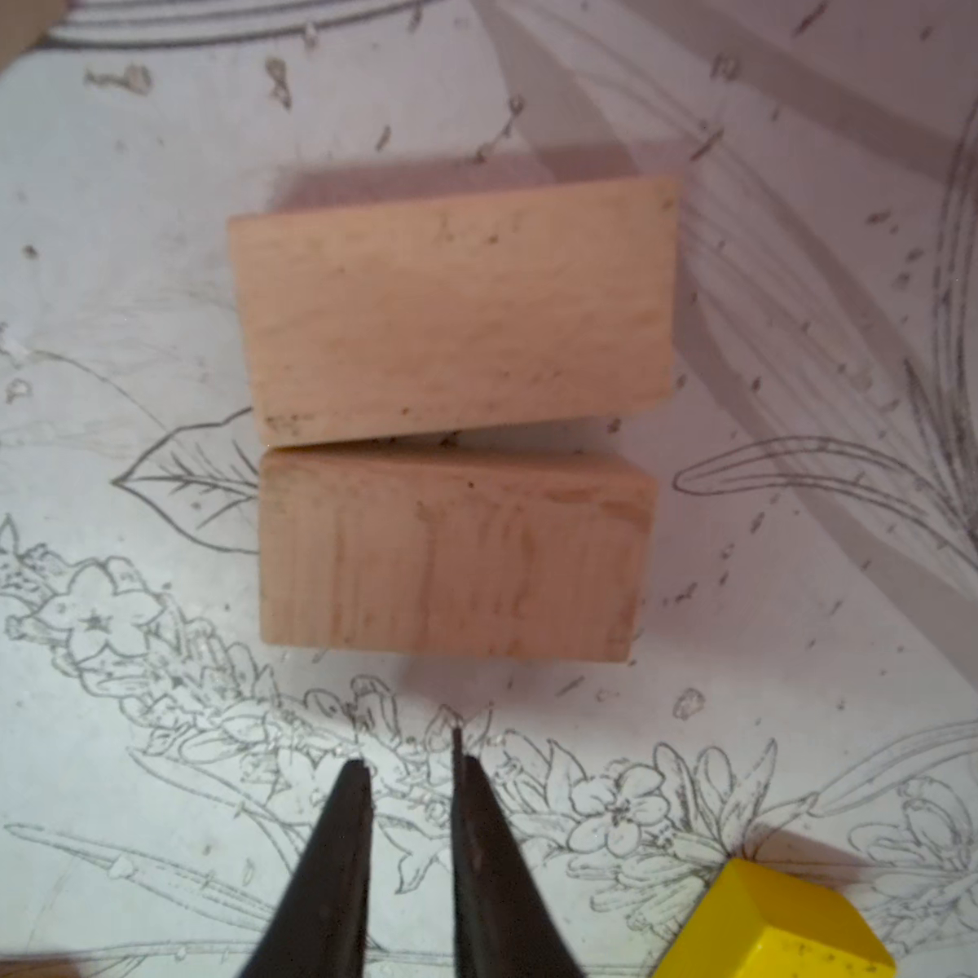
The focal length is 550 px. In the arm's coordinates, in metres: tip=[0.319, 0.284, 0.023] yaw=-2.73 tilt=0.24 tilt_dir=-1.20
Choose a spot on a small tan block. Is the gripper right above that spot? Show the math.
Small tan block: pixel (448, 552)
Spot straight below the gripper: (415, 736)
Error right in the image ≈ 0.005 m
Error up in the image ≈ 0.041 m
Image right, in the arm's axes = (cos(yaw), sin(yaw)) = (cos(-2.73), sin(-2.73)) = (-0.916, -0.400)
Image up, in the arm's axes = (-sin(yaw), cos(yaw)) = (0.400, -0.916)
Move = error right × image right + error up × image up = 0.005 × (-0.916, -0.400) + 0.041 × (0.400, -0.916) = (0.012, -0.040) m
New position = tip + move = (0.319, 0.284) + (0.012, -0.040) = (0.331, 0.244) m
Length of the move = √(0.012² + (-0.040)²) = 0.042 m
Lined up (within 0.02 m)? 0.042 ≥ 0.02, so no
